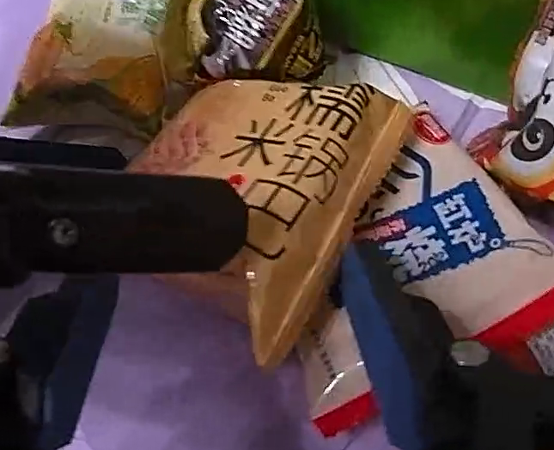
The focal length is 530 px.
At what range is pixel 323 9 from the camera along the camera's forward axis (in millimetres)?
194

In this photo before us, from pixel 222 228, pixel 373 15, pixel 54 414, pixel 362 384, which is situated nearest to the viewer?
pixel 54 414

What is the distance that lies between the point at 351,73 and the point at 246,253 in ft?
0.371

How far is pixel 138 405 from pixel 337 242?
2.85 inches

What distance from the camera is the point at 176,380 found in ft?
0.472

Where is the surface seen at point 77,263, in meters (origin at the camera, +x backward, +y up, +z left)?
(-0.083, -0.007, 0.033)

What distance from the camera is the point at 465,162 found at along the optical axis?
0.144 m

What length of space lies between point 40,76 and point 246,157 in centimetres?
9.5

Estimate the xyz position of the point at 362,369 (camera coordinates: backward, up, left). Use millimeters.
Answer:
(-122, -35, -20)

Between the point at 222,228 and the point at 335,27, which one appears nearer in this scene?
the point at 222,228

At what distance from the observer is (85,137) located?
0.194m

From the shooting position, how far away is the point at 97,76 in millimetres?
171

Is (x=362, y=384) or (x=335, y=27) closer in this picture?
(x=362, y=384)

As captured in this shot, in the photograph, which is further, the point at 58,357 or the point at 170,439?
the point at 170,439

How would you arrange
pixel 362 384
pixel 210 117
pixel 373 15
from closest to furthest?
pixel 362 384, pixel 210 117, pixel 373 15

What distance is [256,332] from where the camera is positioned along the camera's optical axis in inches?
4.35

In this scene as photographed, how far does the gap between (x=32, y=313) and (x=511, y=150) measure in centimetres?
12.1

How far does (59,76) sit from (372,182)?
116mm

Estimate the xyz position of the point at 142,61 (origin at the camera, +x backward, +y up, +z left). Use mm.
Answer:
(-175, 57, 48)

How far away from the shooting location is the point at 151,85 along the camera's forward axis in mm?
175

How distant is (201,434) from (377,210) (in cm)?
7.8

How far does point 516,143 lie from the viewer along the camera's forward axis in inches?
5.09

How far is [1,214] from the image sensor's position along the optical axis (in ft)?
0.225
